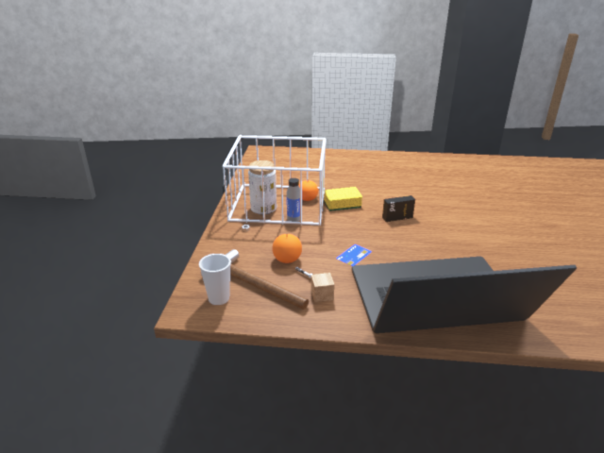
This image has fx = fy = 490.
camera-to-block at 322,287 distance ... 111 cm.
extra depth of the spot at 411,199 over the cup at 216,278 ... 34 cm.
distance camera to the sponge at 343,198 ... 147 cm.
